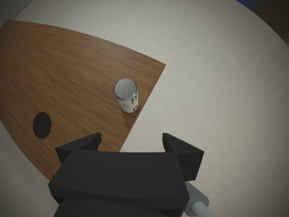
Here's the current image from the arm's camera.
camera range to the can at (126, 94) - 265 millimetres
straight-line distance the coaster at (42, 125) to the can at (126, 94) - 362 millimetres
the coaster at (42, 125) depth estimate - 364 millimetres
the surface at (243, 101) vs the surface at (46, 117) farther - the surface at (243, 101)
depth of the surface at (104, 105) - 395 millimetres
